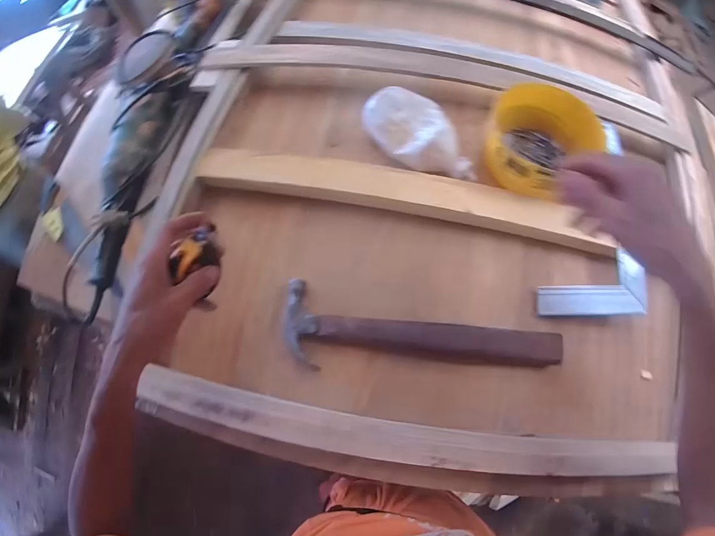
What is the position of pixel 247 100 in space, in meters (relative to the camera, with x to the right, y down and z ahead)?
(-0.186, -0.276, 0.575)

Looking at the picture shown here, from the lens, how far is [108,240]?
21.74 inches

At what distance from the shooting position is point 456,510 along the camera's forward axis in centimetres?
46.5

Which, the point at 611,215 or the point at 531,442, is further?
the point at 531,442

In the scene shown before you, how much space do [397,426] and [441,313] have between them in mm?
144

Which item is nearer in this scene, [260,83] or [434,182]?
[434,182]

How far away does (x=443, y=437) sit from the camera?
36.8 centimetres

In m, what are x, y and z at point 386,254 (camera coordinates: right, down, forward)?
(0.034, -0.017, 0.465)

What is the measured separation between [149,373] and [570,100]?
65.9cm

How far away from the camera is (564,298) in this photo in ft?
1.42

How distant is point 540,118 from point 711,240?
35.5cm

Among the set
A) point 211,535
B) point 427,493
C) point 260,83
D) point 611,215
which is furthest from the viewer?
point 211,535

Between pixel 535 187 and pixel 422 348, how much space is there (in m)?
0.24

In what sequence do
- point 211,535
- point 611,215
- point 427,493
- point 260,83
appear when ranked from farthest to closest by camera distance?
point 211,535 > point 260,83 > point 427,493 > point 611,215

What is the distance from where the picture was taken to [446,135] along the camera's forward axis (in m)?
0.46

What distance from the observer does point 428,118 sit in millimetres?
465

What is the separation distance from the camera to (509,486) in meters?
0.38

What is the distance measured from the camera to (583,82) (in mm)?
511

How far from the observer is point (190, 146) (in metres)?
0.49

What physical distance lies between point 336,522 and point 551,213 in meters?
0.48

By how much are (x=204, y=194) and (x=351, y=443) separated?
0.38 meters

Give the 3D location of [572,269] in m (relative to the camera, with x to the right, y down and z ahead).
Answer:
(0.290, 0.000, 0.463)

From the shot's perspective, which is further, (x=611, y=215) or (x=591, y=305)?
(x=591, y=305)
